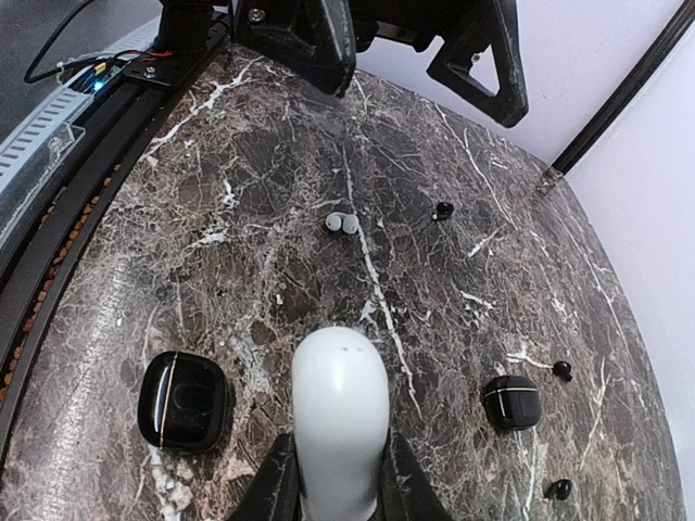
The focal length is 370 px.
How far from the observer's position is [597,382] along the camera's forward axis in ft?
1.089

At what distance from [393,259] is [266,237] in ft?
0.358

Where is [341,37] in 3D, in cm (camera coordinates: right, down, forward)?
(0.1, -6.8, 9.9)

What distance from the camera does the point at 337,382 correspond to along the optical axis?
79 mm

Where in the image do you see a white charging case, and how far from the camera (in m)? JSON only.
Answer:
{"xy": [339, 392], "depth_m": 0.078}

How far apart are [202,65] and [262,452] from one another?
0.417 m

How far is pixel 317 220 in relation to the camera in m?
0.304

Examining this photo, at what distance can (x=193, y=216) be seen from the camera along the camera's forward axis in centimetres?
25.7

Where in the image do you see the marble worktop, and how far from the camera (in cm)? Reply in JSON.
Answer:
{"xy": [131, 250], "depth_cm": 22.1}

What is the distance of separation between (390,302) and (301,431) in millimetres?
210

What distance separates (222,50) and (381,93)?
0.800 ft

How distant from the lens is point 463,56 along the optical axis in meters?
0.171

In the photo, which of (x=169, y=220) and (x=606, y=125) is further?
(x=606, y=125)

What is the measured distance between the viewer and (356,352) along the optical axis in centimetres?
8.6

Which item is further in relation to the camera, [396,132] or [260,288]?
[396,132]

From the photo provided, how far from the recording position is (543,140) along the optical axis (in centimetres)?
69.6

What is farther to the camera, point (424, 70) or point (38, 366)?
point (424, 70)

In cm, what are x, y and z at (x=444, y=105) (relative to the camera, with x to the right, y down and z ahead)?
(20.2, -29.2, 63.8)

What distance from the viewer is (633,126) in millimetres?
555
